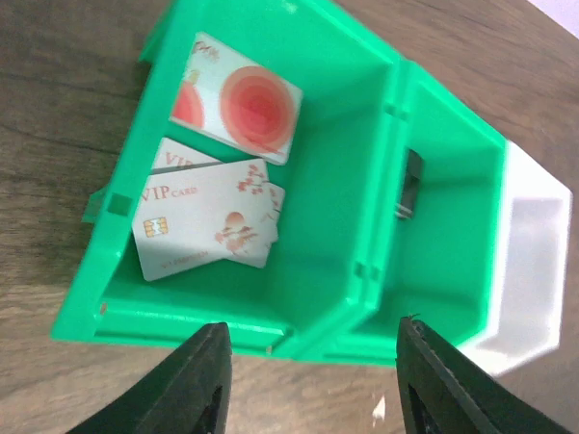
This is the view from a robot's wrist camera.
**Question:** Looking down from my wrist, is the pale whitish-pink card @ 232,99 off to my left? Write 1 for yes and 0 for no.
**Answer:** 1

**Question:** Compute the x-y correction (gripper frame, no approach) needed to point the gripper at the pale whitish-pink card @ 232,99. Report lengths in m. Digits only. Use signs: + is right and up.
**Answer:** -0.049, 0.035

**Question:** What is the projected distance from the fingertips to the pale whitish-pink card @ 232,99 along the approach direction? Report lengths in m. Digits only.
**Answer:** 0.161

